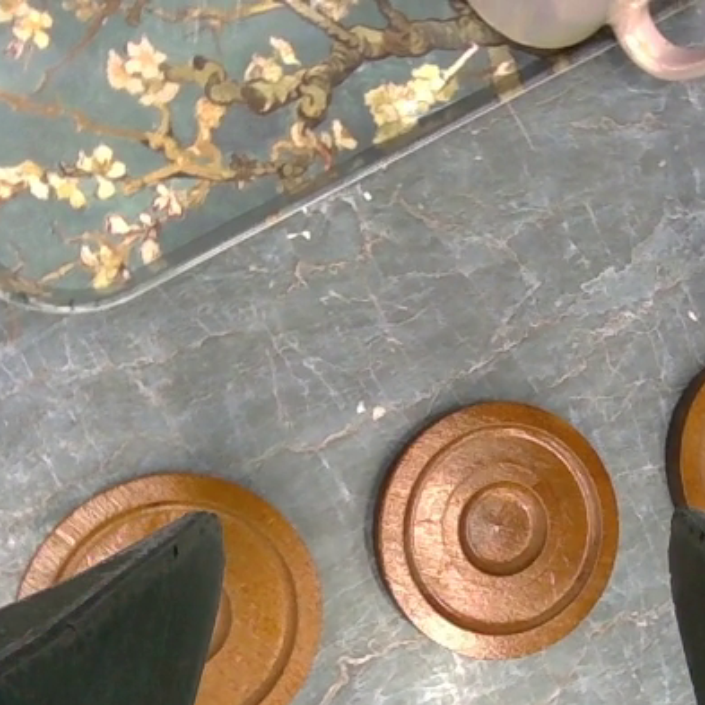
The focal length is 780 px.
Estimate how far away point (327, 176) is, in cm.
31.4
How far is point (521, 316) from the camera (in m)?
0.346
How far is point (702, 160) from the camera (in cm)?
38.0
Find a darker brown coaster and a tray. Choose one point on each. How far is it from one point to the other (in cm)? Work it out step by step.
Darker brown coaster: pixel (499, 506), depth: about 33.3 cm
Tray: pixel (104, 133), depth: about 29.1 cm
Offset in the image plane: about 20.9 cm
Depth offset = 33.3 - 29.1 = 4.2 cm
Distance = sqrt(offset in the image plane^2 + depth offset^2) = sqrt(20.9^2 + 4.2^2) = 21.3 cm
